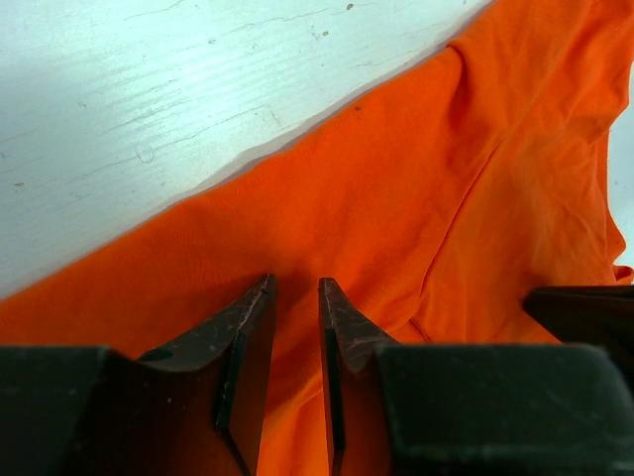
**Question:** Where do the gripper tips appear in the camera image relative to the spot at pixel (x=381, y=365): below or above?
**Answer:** above

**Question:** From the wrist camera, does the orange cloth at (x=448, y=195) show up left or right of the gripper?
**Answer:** right

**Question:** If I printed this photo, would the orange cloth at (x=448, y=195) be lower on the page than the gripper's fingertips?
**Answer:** no

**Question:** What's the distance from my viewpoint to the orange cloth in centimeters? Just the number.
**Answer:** 18.5

